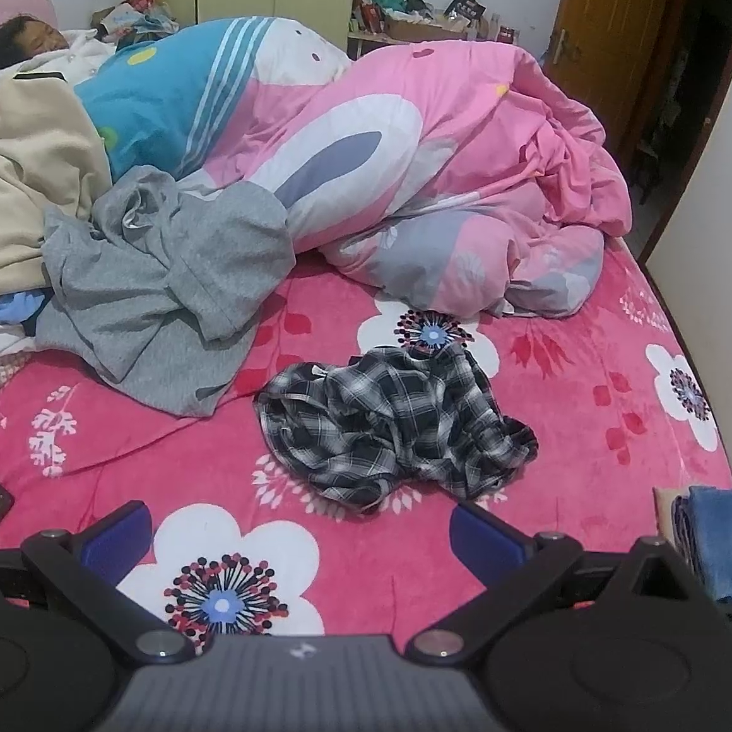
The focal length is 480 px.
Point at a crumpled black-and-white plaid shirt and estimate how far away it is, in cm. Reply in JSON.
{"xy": [398, 425], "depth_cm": 58.0}
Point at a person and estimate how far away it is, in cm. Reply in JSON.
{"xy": [26, 40], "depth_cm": 81.0}
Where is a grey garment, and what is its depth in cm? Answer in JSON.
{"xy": [165, 280], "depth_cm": 68.3}
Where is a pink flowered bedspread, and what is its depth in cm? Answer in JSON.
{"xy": [581, 400], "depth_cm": 72.0}
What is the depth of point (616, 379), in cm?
75.4
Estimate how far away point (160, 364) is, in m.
0.677
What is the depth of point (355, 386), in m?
0.588
